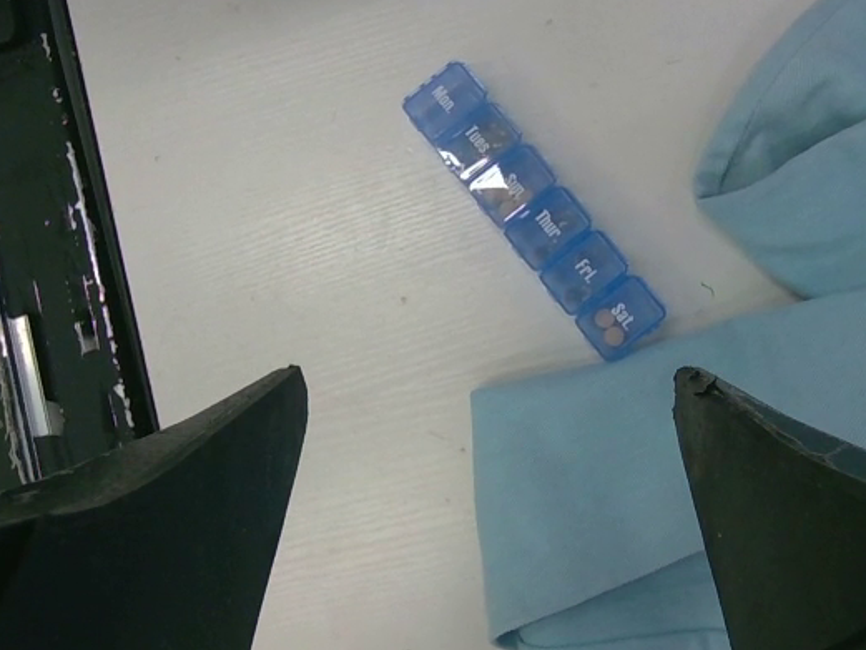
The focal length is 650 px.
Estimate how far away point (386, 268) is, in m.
0.349
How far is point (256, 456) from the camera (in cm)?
11.9
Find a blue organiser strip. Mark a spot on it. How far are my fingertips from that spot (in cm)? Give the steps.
Where the fingertips would meet: at (488, 379), depth ≈ 14.9 cm
Blue organiser strip: at (506, 175), depth ≈ 32.6 cm
Forward = object depth − fingertip depth = 32.6 − 14.9 = 17.7 cm
Right of the fingertips ≈ 0.6 cm
Down from the fingertips ≈ -8.3 cm
Distance = √(forward² + right² + down²) = √(17.7² + 0.6² + (-8.3)²) = 19.6 cm
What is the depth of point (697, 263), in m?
0.334
